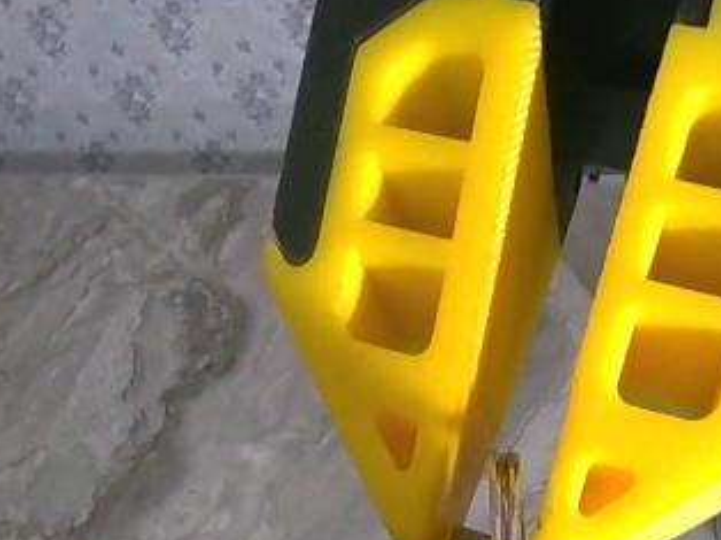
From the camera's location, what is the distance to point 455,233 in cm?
9.8

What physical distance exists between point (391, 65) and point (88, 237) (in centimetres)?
65.0

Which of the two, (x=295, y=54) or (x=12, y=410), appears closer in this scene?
(x=12, y=410)

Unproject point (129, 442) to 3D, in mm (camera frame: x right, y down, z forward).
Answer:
(-130, 99, 537)

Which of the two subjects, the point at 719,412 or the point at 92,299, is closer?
the point at 719,412

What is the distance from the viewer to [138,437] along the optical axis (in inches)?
21.23

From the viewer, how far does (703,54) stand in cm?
9.0

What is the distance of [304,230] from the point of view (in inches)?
4.07

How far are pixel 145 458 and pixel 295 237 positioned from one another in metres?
0.449

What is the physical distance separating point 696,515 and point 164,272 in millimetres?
600

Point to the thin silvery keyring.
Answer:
[501, 515]

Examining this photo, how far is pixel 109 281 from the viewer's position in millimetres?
669

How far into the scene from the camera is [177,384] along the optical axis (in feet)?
1.864

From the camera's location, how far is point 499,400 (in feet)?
0.370

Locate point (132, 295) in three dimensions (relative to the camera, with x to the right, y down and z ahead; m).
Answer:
(-0.156, 0.018, 0.651)

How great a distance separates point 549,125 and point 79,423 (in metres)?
0.493

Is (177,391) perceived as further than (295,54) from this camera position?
No

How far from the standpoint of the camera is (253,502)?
19.12 inches
